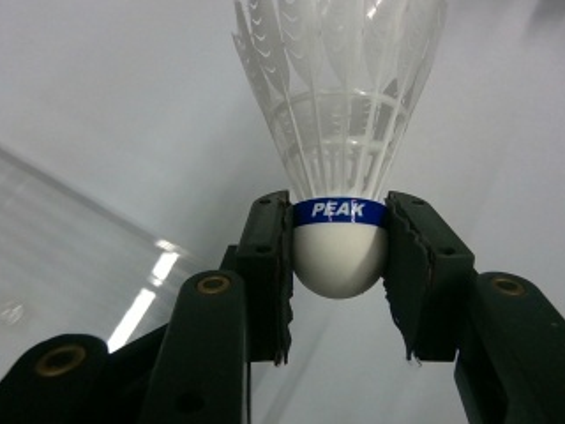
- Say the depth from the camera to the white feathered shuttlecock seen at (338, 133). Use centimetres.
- 8.9 cm
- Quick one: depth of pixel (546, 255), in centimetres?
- 22.1 cm
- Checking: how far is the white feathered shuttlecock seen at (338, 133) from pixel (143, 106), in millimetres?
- 210 mm
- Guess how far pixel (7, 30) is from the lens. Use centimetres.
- 28.6 cm
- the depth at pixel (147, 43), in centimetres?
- 27.7 cm
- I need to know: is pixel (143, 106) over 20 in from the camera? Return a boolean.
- false
